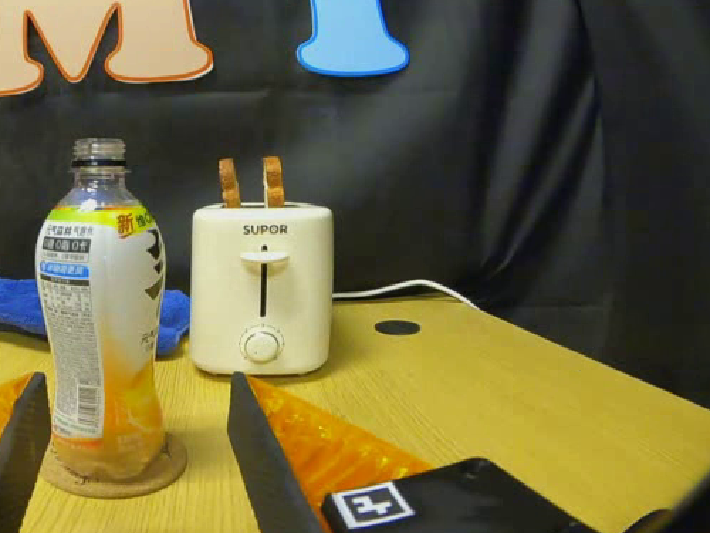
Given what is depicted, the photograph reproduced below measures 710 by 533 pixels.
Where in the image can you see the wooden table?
(519,432)

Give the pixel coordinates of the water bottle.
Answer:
[100,311]

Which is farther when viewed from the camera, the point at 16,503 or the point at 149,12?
the point at 149,12

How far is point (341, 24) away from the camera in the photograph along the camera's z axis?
1.849ft

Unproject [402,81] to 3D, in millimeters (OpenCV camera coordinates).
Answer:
(85, -279, 596)

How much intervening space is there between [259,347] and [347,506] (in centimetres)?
29.8

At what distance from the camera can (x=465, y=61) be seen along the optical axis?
1.974 ft

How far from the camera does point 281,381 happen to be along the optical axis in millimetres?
393

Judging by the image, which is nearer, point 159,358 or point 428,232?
point 159,358

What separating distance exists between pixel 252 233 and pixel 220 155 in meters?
0.278

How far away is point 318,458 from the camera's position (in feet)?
0.366

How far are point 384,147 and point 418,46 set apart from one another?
0.582ft

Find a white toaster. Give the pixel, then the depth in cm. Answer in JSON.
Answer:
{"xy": [261, 287], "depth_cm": 36.6}

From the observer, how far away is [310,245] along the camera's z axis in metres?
0.367

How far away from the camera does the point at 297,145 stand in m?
0.594

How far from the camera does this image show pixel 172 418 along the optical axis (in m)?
0.309

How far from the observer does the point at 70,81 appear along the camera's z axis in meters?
0.491

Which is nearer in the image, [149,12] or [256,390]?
[256,390]

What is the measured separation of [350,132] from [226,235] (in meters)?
0.315

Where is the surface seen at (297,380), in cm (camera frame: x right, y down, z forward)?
(-4.4, 11.5, 39.9)
